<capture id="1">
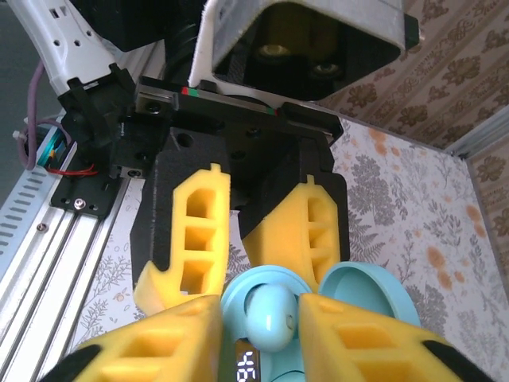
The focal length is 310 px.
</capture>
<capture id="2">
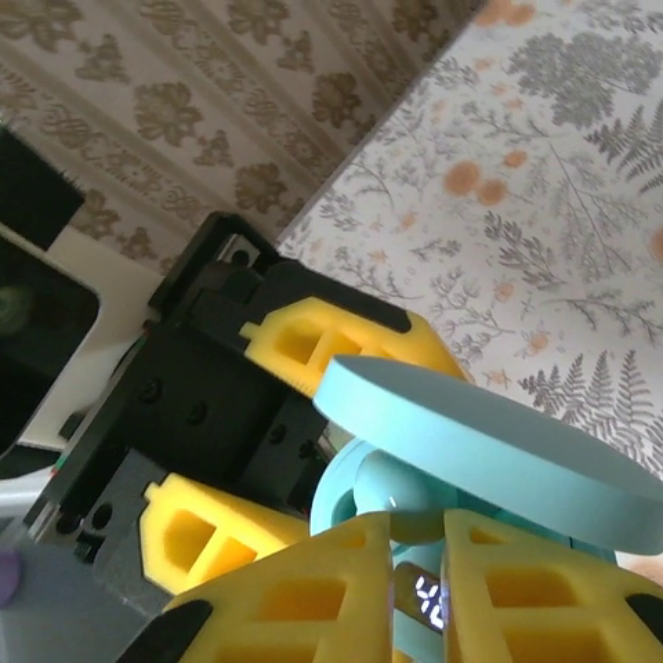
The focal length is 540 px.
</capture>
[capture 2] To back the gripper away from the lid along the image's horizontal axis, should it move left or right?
Left
